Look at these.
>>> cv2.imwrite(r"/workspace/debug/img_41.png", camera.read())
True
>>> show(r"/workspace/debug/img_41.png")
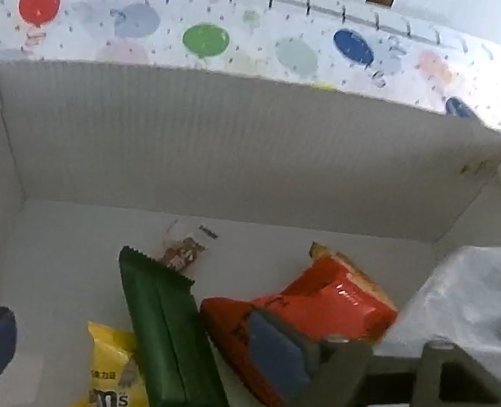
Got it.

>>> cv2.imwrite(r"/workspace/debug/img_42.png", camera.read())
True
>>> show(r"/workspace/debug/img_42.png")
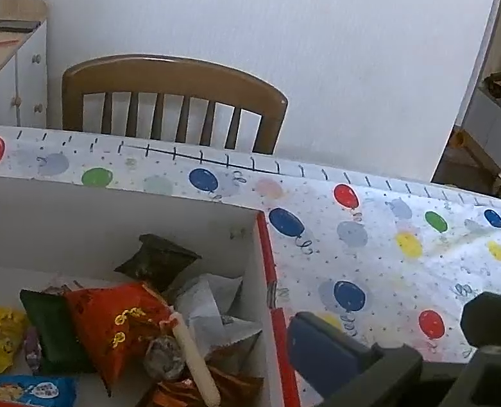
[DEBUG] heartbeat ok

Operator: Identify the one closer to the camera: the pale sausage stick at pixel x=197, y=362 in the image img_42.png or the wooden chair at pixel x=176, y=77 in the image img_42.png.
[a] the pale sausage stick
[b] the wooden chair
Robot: a
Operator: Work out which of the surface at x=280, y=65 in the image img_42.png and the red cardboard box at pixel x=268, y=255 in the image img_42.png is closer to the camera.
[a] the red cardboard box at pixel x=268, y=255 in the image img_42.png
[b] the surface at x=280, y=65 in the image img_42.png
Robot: a
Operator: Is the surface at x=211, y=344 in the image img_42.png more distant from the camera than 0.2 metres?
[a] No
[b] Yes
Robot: b
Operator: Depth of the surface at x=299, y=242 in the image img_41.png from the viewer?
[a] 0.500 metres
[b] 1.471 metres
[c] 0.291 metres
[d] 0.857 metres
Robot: c
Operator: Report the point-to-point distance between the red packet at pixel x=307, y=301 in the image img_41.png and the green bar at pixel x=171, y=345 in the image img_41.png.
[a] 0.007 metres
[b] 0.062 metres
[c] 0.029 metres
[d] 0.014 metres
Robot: b
